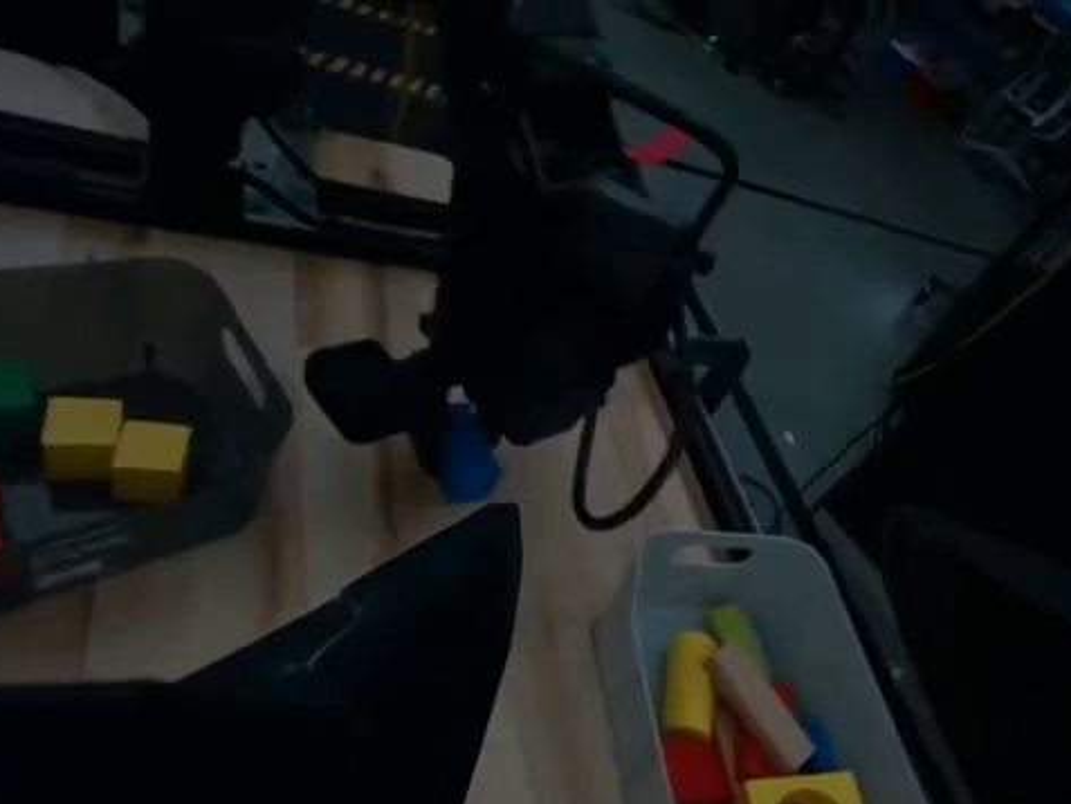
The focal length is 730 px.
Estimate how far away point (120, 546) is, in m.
0.336
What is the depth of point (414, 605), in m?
0.072
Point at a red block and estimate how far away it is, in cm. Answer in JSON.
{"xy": [692, 760], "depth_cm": 39.1}
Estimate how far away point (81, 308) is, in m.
0.378
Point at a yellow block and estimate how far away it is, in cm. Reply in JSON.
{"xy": [79, 425], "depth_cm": 35.3}
